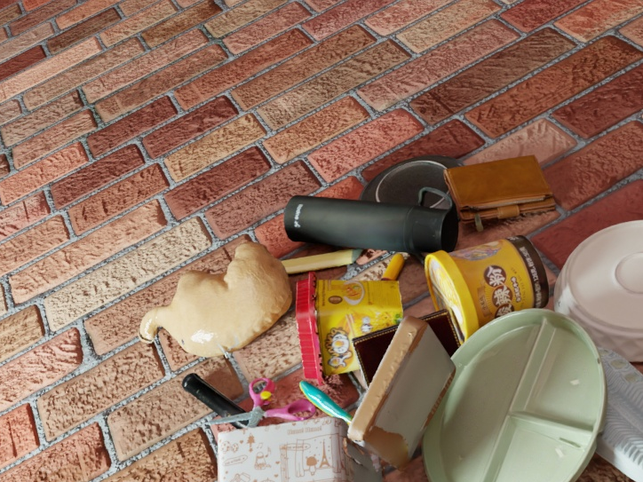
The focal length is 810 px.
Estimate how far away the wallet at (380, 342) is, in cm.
93.3
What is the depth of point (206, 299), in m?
1.055
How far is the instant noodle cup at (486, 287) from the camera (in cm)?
96.6
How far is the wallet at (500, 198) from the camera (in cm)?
111.0
